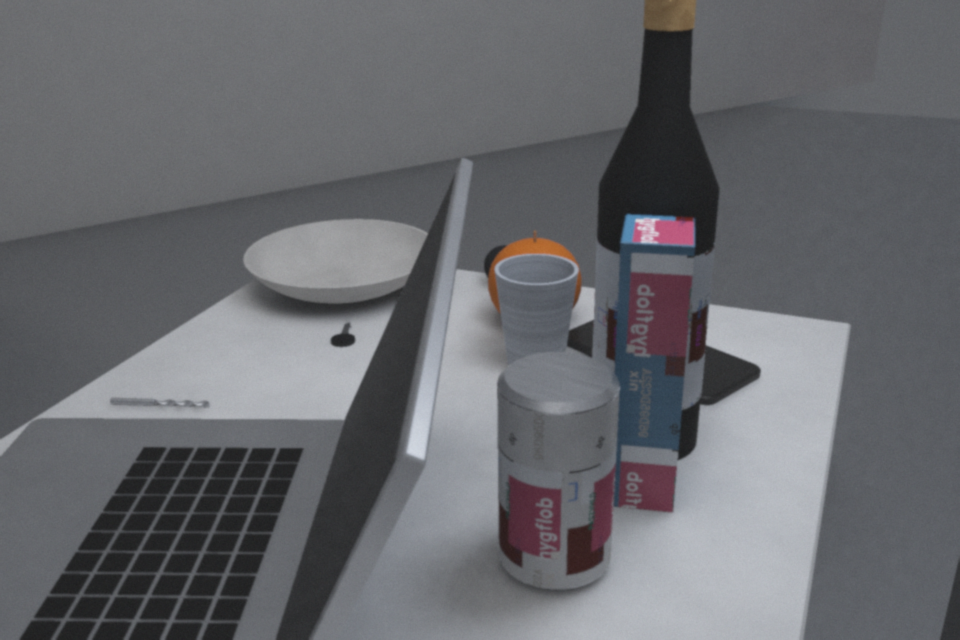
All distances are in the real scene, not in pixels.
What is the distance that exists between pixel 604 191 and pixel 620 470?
0.175 metres

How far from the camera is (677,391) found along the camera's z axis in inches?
22.87

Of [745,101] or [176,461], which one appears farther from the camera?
[745,101]

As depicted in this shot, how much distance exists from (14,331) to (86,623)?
2379 millimetres

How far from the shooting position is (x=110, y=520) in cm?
59.9

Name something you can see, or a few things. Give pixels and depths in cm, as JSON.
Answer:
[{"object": "box", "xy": [651, 357], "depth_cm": 57.5}]

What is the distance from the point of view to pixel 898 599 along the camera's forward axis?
5.352 feet

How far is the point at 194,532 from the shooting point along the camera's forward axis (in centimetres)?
58.8

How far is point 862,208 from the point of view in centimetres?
346.6

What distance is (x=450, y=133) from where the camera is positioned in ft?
13.425

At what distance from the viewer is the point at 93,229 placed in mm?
3395

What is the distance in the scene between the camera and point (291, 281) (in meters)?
0.964

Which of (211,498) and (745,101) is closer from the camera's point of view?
(211,498)

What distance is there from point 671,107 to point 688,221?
70mm

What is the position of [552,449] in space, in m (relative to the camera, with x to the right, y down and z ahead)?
(0.038, 0.068, 0.510)

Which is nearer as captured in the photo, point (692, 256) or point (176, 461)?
point (692, 256)

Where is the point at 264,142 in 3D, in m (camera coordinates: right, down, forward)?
(-0.808, -0.666, 3.668)

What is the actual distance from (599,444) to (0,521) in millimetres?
372
